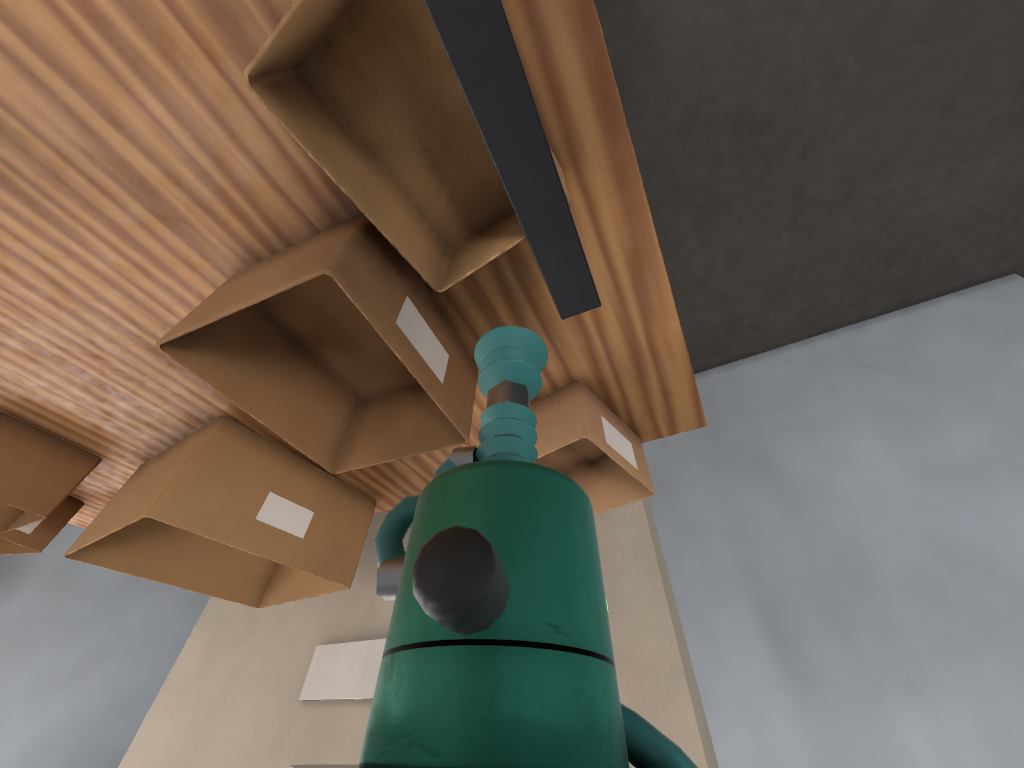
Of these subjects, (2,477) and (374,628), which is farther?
(374,628)

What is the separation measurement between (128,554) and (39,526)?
39.6 centimetres

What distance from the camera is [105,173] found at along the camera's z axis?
442 millimetres

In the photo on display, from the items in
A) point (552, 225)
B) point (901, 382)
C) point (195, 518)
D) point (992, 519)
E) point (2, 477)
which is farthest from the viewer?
point (901, 382)

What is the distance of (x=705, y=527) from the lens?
4.066 ft

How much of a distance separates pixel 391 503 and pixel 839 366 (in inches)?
64.53

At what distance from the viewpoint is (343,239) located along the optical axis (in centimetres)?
40.0

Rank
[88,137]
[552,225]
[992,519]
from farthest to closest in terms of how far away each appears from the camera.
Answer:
[992,519] > [88,137] > [552,225]

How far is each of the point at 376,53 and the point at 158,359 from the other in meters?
0.645

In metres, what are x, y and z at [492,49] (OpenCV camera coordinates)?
(-0.015, -0.251, 0.276)

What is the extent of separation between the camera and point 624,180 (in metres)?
0.434

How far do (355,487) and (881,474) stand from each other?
5.006 feet

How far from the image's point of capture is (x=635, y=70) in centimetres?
92.6

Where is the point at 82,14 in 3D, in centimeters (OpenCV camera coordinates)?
(-40.4, -34.8, 34.6)

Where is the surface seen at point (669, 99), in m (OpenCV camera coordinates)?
(0.414, -0.747, 0.965)

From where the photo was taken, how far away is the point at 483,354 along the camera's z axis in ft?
0.394

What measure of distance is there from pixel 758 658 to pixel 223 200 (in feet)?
4.905

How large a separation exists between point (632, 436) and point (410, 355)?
495mm

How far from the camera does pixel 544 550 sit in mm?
60

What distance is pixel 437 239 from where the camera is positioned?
483mm

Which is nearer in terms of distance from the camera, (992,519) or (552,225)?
(552,225)

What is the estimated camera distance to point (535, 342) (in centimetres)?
11.8

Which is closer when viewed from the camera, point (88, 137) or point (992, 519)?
point (88, 137)
